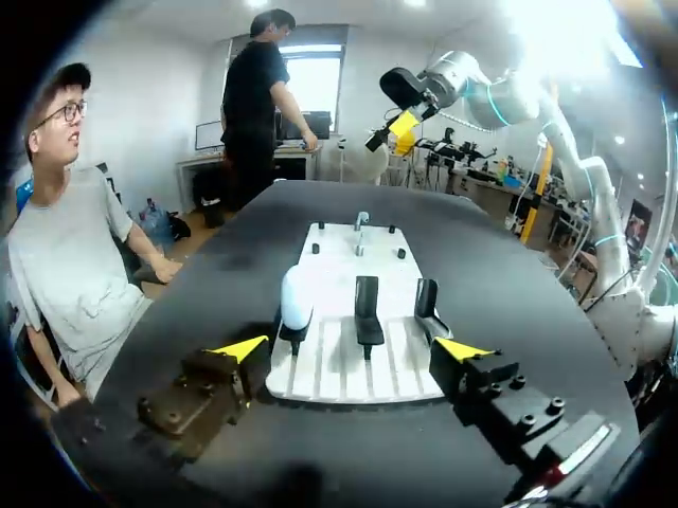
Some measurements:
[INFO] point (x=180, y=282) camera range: 23.7 centimetres
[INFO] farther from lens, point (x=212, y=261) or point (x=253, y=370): Point (x=212, y=261)
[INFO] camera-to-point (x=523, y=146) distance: 213.7 centimetres
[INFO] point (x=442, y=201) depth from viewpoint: 61.9 centimetres
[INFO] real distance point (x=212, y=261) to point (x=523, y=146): 364.5 centimetres
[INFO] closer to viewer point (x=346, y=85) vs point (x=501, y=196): Point (x=501, y=196)
